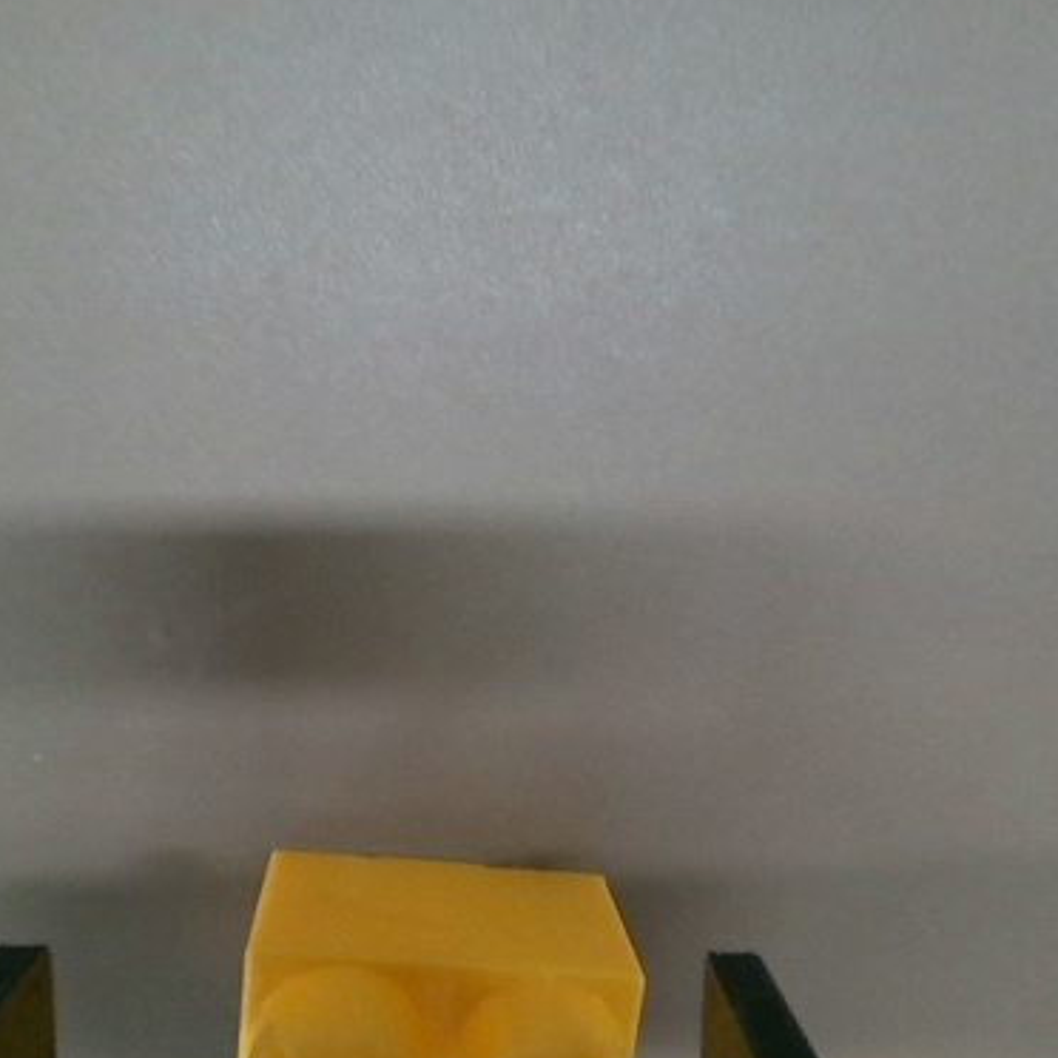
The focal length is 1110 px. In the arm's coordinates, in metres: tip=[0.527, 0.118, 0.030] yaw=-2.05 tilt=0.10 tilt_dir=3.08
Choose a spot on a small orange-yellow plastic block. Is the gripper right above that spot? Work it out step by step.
Small orange-yellow plastic block: pixel (422, 994)
Spot straight below the gripper: (383, 962)
Offset right in the image ≈ 0.006 m
Offset up in the image ≈ -0.005 m
Image right, in the arm's axes = (cos(yaw), sin(yaw)) = (cos(-2.05), sin(-2.05)) = (-0.461, -0.887)
Image up, in the arm's axes = (-sin(yaw), cos(yaw)) = (0.887, -0.461)
Move = offset right × image right + offset up × image up = 0.006 × (-0.461, -0.887) + (-0.005) × (0.887, -0.461) = (-0.007, -0.003) m
New position = tip + move = (0.527, 0.118) + (-0.007, -0.003) = (0.520, 0.115) m
Length of the move = √((-0.007)² + (-0.003)²) = 0.008 m
Lined up (within 0.02 m)? 0.008 < 0.02, so yes
